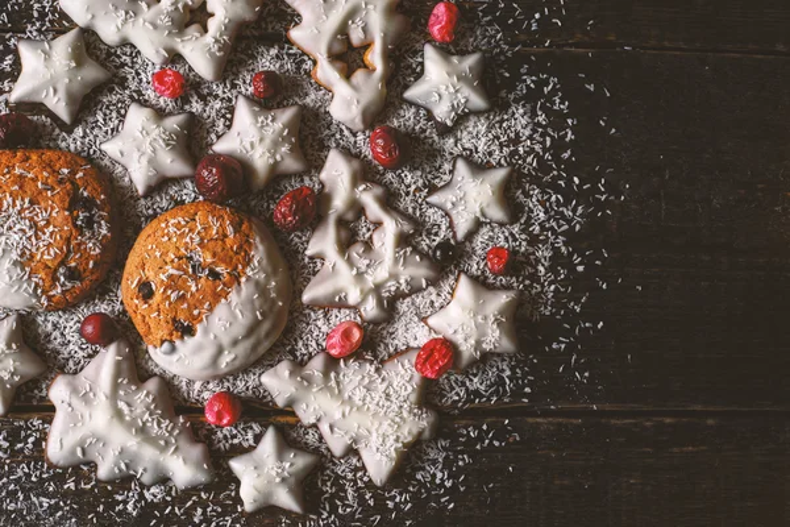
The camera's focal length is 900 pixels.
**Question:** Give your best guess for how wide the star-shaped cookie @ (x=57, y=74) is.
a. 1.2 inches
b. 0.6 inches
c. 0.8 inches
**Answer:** a.

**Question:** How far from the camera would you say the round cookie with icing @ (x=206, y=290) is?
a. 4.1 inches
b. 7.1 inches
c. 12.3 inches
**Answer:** c.

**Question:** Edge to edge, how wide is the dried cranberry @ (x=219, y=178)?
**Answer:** 0.7 inches.

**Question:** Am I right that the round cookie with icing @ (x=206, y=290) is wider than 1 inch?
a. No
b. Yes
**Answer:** b.

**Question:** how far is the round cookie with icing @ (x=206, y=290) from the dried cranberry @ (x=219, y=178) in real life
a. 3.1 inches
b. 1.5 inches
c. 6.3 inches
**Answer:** b.

